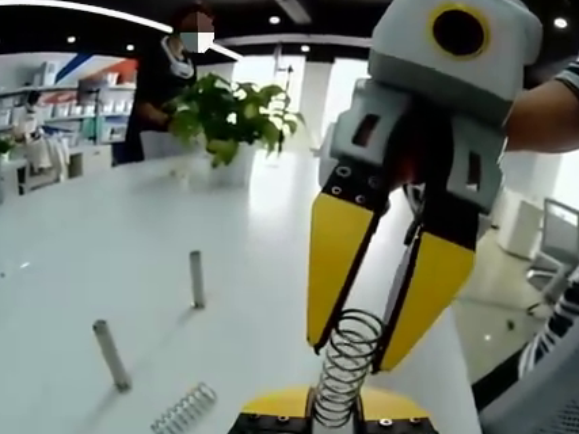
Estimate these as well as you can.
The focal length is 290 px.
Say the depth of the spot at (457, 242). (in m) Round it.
0.08 metres.
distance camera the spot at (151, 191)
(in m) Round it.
0.71 metres.
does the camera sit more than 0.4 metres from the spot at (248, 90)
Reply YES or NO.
YES.
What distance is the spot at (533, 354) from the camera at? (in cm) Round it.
18 centimetres.
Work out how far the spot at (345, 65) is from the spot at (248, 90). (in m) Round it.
4.92 metres.
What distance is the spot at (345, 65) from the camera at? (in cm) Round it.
484 centimetres.
